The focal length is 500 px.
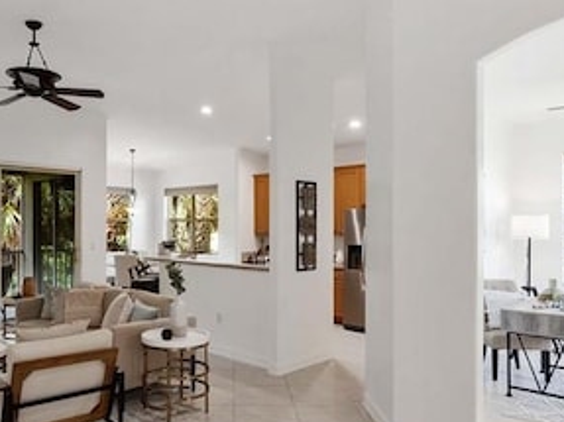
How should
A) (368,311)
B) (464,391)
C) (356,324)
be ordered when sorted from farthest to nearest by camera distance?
(356,324), (368,311), (464,391)

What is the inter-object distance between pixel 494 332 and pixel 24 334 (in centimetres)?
406

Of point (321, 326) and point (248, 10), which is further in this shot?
point (321, 326)

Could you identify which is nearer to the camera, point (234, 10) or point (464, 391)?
point (464, 391)

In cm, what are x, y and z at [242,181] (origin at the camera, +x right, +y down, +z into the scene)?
(-82, -57, 958)

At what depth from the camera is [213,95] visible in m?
6.32

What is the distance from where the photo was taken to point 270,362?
4.84 m

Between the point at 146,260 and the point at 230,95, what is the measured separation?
8.10 feet

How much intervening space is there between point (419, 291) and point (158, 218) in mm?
8769

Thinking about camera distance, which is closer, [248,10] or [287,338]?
[248,10]

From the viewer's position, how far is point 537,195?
6.92m

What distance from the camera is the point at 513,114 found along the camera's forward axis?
6628 millimetres

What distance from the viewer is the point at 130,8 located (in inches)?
151

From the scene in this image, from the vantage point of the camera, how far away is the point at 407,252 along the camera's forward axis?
10.9 ft

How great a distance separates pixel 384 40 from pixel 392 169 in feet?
2.96

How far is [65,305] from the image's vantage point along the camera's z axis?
445 cm

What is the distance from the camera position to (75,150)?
665 cm

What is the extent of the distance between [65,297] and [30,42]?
7.96 ft

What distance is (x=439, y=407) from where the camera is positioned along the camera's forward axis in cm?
319

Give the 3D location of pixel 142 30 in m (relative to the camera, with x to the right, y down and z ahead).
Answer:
(-1.25, -1.59, 4.26)

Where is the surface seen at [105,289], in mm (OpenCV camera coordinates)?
(-1718, 753, 4615)

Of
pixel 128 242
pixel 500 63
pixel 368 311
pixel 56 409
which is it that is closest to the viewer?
pixel 56 409

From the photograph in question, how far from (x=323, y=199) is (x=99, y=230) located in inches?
137
